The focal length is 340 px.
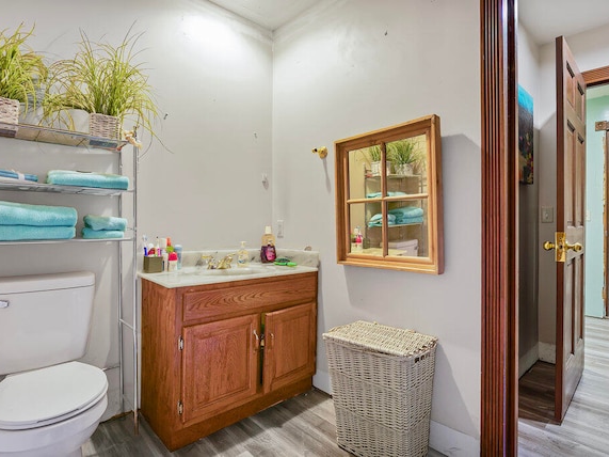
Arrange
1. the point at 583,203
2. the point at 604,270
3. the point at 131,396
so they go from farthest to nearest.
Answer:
the point at 604,270 > the point at 583,203 > the point at 131,396

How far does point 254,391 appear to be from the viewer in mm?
1895

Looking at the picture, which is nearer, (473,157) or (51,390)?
(51,390)

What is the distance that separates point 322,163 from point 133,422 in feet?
6.18

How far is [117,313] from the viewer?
1898 millimetres

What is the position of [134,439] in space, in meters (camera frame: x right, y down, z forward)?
(-0.86, 1.07, 1.70)

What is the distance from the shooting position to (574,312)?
2.15m

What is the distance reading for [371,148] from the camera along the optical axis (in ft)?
6.29

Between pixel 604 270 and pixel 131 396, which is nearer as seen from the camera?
pixel 131 396

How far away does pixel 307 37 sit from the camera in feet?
7.85

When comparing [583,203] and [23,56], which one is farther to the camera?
[583,203]

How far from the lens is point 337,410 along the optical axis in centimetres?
171

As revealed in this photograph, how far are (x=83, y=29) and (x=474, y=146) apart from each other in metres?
2.08

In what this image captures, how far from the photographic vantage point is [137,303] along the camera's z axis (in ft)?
6.36

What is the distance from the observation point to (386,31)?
192 centimetres

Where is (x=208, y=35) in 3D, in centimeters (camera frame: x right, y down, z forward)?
(-65, -130, 228)

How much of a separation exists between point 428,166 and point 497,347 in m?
0.86

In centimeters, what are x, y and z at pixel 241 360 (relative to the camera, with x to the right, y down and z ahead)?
(-34, 71, 183)

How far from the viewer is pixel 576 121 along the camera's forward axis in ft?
6.99

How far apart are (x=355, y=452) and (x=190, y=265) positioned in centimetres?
139

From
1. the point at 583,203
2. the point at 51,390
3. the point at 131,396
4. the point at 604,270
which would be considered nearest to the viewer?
the point at 51,390

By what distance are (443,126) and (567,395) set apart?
1.71 metres

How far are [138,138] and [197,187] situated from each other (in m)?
0.45
